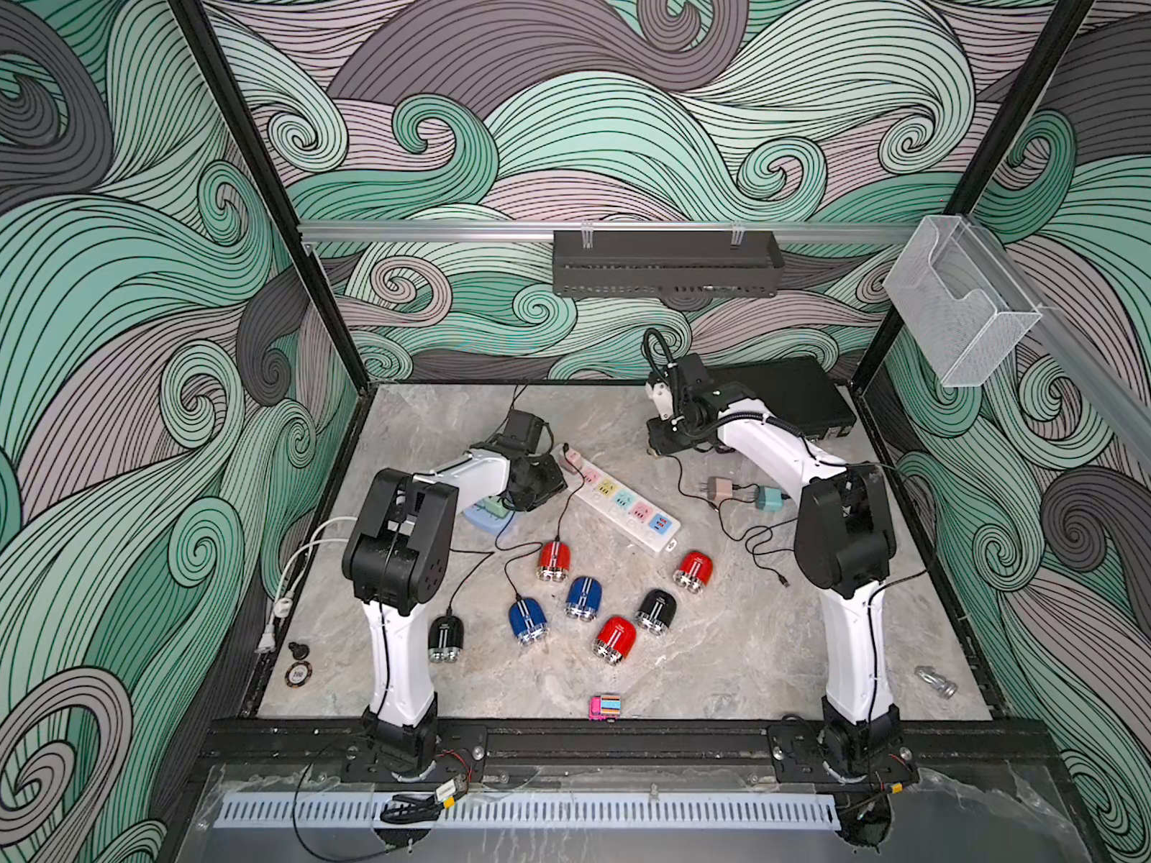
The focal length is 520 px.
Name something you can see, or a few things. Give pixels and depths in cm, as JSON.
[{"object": "red shaver near strip", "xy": [554, 557], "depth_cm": 91.9}, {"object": "black shaver", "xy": [656, 608], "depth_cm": 86.0}, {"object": "small round copper object", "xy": [298, 674], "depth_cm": 82.1}, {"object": "white long power strip", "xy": [614, 505], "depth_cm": 99.0}, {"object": "pink striped small box", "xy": [601, 707], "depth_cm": 76.4}, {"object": "white power cable", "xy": [281, 608], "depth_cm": 91.7}]
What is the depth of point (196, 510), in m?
0.759
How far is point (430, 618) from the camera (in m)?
0.868
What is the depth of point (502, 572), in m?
0.912
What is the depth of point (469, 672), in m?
0.830
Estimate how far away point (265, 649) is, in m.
0.882
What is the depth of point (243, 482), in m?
0.860
